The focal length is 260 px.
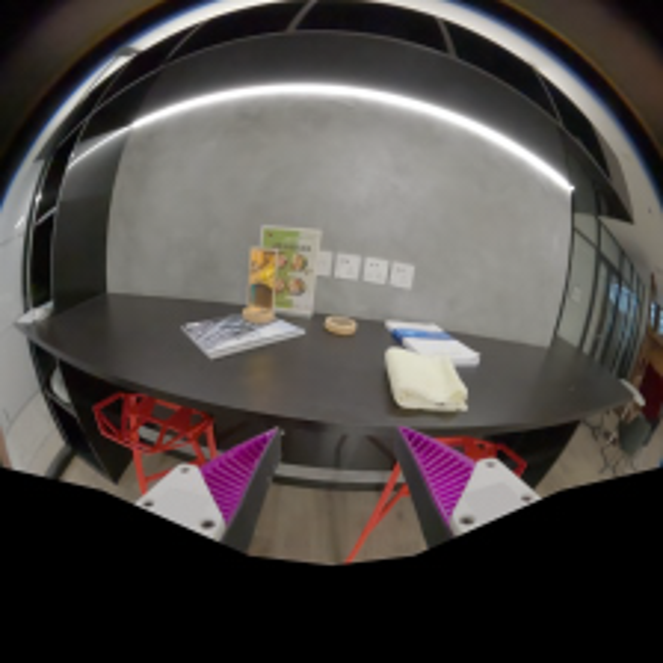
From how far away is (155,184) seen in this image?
781 mm

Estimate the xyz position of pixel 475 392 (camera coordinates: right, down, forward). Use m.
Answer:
(0.345, 0.148, 0.545)

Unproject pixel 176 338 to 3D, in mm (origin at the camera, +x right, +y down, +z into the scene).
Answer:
(-418, 22, 606)

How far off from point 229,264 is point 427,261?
2.468ft

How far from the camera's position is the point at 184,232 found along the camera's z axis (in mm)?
863

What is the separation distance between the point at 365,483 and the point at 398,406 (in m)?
1.096

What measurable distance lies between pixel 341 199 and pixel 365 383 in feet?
2.136

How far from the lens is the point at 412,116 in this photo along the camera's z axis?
0.714 meters

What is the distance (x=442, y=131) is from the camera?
0.730 metres

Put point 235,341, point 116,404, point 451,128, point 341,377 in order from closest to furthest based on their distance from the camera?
point 341,377, point 235,341, point 451,128, point 116,404

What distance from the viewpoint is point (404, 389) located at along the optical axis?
1.575ft

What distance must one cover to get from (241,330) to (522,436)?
1.795 meters

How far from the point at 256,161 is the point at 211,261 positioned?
16.79 inches

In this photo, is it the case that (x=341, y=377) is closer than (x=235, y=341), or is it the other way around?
(x=341, y=377)

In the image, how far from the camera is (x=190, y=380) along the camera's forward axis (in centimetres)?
45.1

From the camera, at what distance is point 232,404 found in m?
0.409

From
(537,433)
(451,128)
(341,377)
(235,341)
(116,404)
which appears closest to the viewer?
(341,377)

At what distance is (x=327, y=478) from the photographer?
1.266 metres

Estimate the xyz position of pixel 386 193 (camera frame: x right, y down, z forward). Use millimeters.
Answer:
(196, -495, 830)

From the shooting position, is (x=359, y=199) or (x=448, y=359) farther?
(x=359, y=199)

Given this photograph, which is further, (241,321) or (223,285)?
(223,285)

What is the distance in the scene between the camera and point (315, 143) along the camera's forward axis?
0.766 metres

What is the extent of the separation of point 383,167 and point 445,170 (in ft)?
0.834
